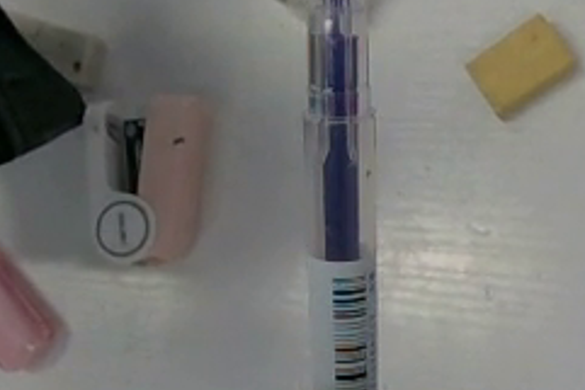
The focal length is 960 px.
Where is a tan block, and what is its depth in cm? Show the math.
Position in the image: (520, 66)
Edges: (480, 94), (567, 36)
Span in pixels = sqrt((567 - 480)^2 + (94 - 36)^2) = 105 px
True span ≈ 3.5 cm
Distance = focal length * true span / span in pixels = 960 * 3.5 / 105 = 32.0 cm
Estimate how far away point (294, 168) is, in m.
0.36
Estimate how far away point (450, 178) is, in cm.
34.9
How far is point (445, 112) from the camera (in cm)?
35.0
